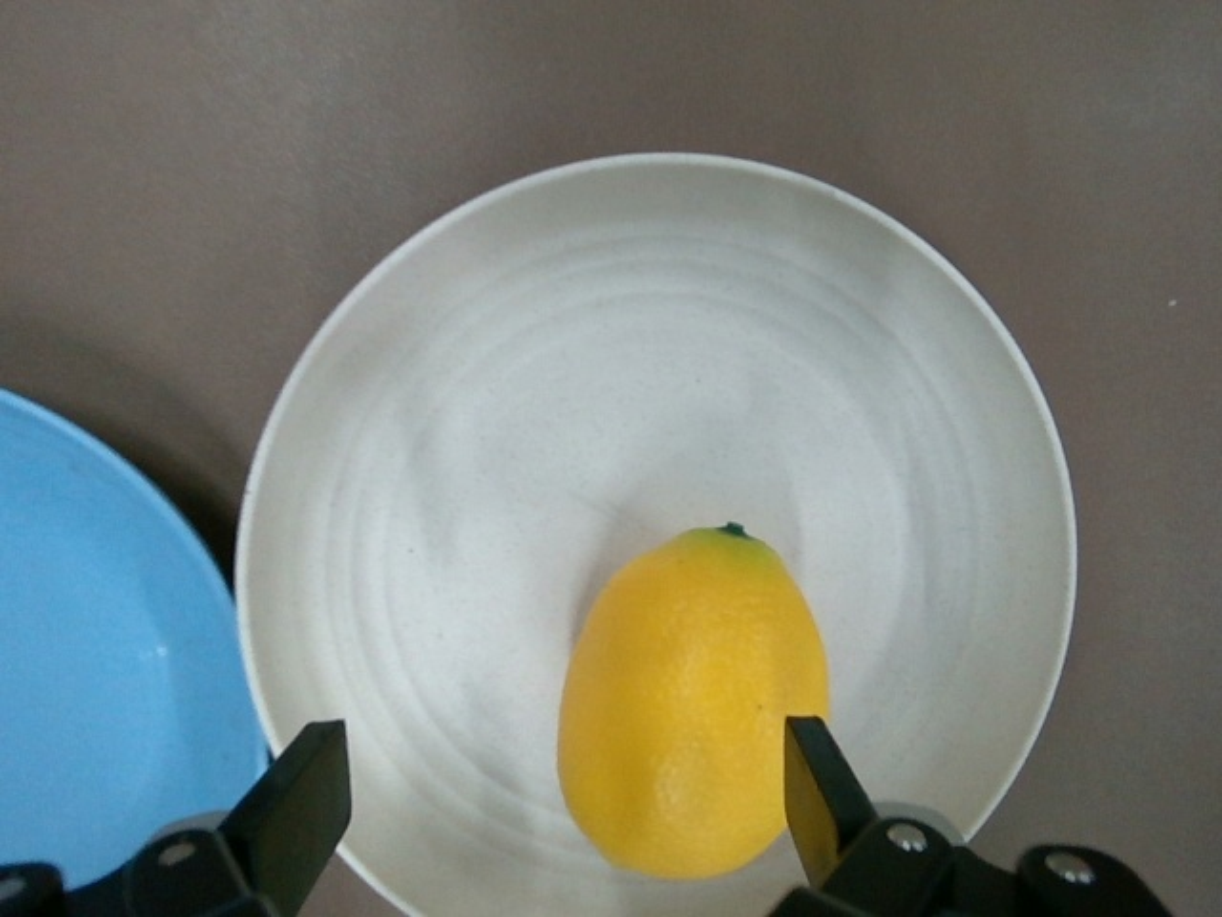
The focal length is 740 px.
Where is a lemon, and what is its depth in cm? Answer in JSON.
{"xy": [697, 650], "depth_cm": 16.4}
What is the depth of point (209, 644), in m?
0.20
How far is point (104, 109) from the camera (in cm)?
19.5
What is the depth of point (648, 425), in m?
0.21
